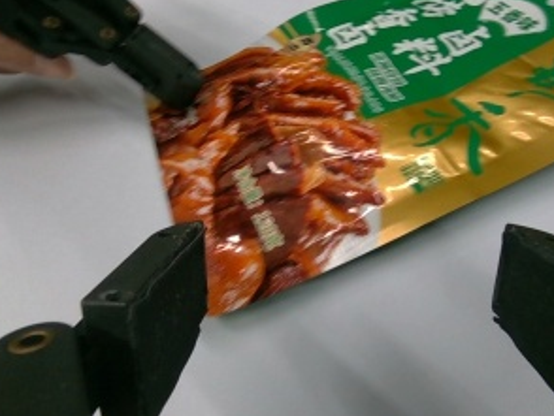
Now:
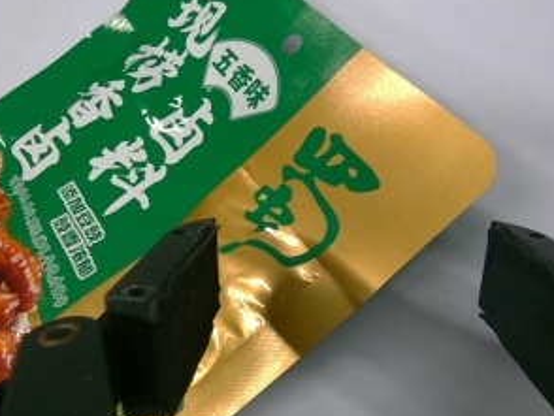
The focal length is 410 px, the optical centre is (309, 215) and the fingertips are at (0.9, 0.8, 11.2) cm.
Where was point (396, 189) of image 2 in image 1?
out of view
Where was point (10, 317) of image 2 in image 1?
[339, 112]
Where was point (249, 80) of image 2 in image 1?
[520, 17]
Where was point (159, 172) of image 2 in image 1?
[446, 58]
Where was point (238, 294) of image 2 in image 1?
[526, 116]
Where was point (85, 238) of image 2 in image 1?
[392, 82]
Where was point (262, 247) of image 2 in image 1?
[544, 94]
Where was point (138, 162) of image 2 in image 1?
[430, 51]
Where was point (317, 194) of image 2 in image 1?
out of view
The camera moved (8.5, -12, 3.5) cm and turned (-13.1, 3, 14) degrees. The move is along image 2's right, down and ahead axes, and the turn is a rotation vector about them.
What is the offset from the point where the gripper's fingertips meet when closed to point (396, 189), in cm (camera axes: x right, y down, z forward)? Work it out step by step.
Same point in image 1: out of view, so can't triangulate
Depth ≈ 12.4 cm
Right of the camera = (x − centre x) × depth ÷ focal length = (396 − 309) × 12.4 ÷ 410 = 2.6 cm
Down from the camera = (y − centre y) × depth ÷ focal length = (189 − 215) × 12.4 ÷ 410 = -0.8 cm
From the fingertips = (right, down, depth) − fingertips = (2.6, -0.8, 12.4) − (0.9, 0.8, 11.2) = (1.7, -1.6, 1.2) cm
If I closed now, would that point be between the fingertips? no
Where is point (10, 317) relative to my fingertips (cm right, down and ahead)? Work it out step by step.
Same point in image 1: (339, 112)
Lens distortion: small
Without the rotation = (339, 112) rotated by (13.1, -3, -14) degrees = (279, 3)
Parallax in y = 3 − 317 = -314 px
Pixels from centre = 3 − 215 = -212 px
Depth = (focal length × move down − pixels from centre × move ahead) ÷ parallax = (410 × (-12) − (-212) × 3.5) ÷ (-314) = (-4920 − (-742)) ÷ (-314) = -4178 ÷ (-314) = 13.3 cm
Right of the camera = (x − centre x) × depth ÷ focal length = (10 − 309) × 13.3 ÷ 410 = -9.7 cm
Down from the camera = (y − centre y) × depth ÷ focal length = (317 − 215) × 13.3 ÷ 410 = 3.3 cm
From the fingertips = (right, down, depth) − fingertips = (-9.7, 3.3, 13.3) − (0.9, 0.8, 11.2) = (-10.6, 2.5, 2.1) cm
If I closed now, would that point be between the fingertips? no
